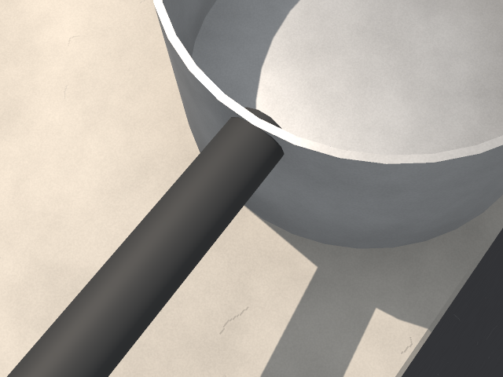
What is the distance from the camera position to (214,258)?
343 mm

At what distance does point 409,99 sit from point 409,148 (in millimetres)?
25

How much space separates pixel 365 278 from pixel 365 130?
6.7 cm

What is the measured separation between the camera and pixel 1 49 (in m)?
0.39

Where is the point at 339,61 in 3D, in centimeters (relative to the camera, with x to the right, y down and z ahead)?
(4.0, -5.8, 37.3)

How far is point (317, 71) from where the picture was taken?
1.217 feet

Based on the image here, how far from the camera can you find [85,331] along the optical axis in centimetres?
22.1

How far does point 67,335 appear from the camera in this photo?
0.22 m

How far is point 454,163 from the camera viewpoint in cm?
25.8

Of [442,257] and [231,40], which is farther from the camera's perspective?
[231,40]

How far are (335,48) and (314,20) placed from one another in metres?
0.02

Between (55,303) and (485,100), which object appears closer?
(55,303)

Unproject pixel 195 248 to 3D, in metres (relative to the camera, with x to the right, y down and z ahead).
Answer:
(-0.017, 0.018, 0.242)

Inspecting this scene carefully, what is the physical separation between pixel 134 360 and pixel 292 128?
0.398 feet

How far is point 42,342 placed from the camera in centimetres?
22.1

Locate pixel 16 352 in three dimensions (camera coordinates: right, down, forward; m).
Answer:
(-0.096, 0.067, 0.331)

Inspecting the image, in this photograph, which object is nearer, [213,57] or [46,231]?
[46,231]

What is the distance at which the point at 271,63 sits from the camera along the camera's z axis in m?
0.37

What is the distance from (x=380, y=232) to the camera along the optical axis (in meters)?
0.32

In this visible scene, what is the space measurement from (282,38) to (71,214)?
0.414 ft

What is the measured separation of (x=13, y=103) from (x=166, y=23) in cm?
12.8
